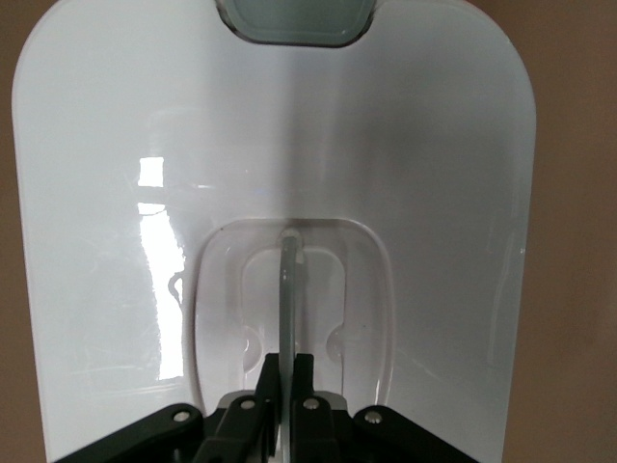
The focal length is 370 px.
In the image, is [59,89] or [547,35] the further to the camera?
[547,35]

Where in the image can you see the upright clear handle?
(289, 280)

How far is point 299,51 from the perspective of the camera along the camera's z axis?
185mm

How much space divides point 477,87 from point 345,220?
0.330 ft

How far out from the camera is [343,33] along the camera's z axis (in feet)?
0.60

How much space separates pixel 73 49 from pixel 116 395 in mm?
177

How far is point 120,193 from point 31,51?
0.07 meters

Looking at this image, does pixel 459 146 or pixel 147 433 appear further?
pixel 459 146

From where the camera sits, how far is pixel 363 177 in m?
0.20

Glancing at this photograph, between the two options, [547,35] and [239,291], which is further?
[547,35]

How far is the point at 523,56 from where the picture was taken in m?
0.28

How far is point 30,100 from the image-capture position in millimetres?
174

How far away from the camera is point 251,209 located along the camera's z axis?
0.20 metres

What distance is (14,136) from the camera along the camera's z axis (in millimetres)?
177

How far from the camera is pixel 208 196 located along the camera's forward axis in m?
0.20

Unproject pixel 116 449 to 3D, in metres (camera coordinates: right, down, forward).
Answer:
(-0.050, 0.055, 0.095)

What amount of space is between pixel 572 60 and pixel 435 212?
0.634 feet

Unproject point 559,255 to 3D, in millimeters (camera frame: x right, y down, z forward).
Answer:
(213, 17, 318)
